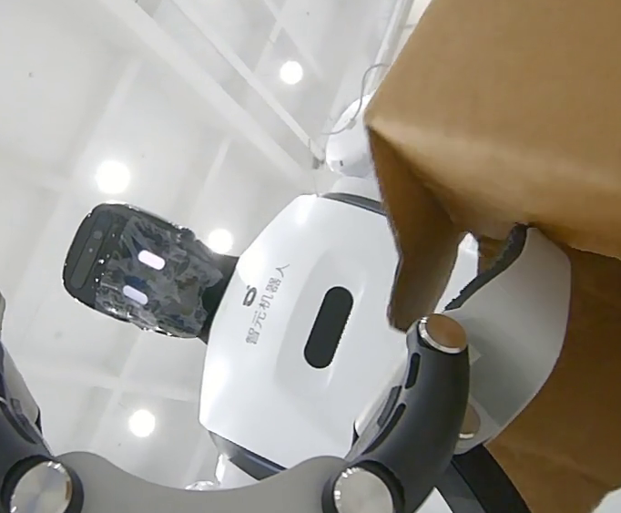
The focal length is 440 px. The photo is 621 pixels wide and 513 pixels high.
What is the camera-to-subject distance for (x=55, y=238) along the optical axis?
321.6 centimetres

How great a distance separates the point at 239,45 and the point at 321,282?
3.978 meters

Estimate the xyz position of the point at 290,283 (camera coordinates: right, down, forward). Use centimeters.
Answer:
(-2.7, 2.8, 39.8)

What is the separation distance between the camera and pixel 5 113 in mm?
2758

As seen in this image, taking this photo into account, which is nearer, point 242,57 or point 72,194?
point 72,194

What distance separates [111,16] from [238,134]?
1.491 m

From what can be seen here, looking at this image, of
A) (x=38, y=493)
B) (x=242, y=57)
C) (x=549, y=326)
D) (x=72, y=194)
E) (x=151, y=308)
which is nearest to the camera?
(x=38, y=493)

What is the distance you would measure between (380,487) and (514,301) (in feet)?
0.148

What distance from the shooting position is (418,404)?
0.254 feet

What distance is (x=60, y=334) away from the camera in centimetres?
348.7

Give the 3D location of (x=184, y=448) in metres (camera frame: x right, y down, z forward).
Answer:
(-1.402, 2.053, 4.629)

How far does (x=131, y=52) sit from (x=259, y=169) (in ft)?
5.437

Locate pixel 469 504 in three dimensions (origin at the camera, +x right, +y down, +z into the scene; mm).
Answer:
(29, 48, 96)

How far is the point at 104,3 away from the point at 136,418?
3.729 metres

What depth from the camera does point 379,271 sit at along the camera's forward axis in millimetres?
393

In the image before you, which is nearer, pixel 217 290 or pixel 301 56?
pixel 217 290

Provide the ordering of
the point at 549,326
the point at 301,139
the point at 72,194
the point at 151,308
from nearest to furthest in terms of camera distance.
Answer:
the point at 549,326, the point at 151,308, the point at 72,194, the point at 301,139

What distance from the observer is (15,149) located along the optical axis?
287.3 centimetres

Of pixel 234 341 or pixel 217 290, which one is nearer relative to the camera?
pixel 234 341

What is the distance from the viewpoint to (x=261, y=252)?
444 millimetres

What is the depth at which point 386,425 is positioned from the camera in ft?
0.255

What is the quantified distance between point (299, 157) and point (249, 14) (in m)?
1.490

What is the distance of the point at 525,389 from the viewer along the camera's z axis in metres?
0.088
